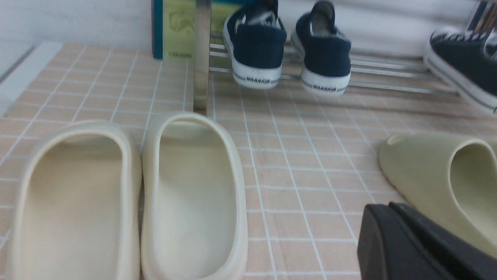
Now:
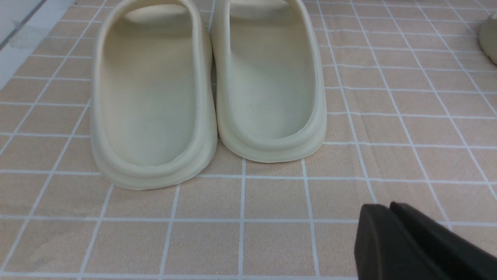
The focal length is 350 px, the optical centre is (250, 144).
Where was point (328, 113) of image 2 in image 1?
[249, 240]
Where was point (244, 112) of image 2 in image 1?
[167, 247]
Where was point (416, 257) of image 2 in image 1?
on the gripper
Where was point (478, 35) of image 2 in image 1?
[378, 155]
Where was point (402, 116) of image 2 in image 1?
[315, 240]
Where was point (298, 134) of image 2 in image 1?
[218, 272]
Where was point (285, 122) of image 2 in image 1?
[207, 256]
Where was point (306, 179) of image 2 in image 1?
out of view
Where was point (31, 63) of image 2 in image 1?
out of view
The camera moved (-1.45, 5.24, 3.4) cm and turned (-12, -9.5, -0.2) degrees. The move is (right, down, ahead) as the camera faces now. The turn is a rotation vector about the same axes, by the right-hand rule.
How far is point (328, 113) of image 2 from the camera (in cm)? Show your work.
In image 1: (249, 240)
Lens distortion: small
With the camera's turn undone = (249, 240) rotated by (12, 9.5, 0.2) degrees = (307, 165)
Parallax in y = 165 - 113 = 52 px
Pixels from centre = 165 - 144 = 21 px
Depth = (focal length * move down - pixels from centre * move ahead) / parallax = (350 * 5.24 - 21 * 3.4) / 52 = (1834 - 71.4) / 52 = 1762.6 / 52 = 33.9 cm
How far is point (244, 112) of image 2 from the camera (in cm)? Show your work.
In image 1: (167, 247)
Lens distortion: small
With the camera's turn undone = (167, 247) rotated by (12, 9.5, 0.2) degrees = (228, 169)
Parallax in y = 169 - 112 = 57 px
Pixels from centre = 169 - 144 = 25 px
Depth = (focal length * move down - pixels from centre * move ahead) / parallax = (350 * 5.24 - 25 * 3.4) / 57 = (1834 - 85) / 57 = 1749 / 57 = 30.7 cm
